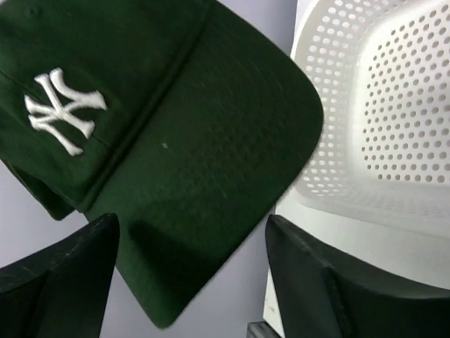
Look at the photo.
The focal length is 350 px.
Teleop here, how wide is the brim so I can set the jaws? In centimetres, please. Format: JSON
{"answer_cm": 6.5}
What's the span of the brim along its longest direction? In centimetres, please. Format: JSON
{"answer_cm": 12.4}
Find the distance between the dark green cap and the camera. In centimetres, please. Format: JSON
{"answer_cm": 15.1}
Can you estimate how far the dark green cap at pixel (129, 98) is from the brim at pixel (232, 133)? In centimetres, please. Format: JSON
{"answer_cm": 4.8}
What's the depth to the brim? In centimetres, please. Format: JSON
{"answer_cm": 13.9}
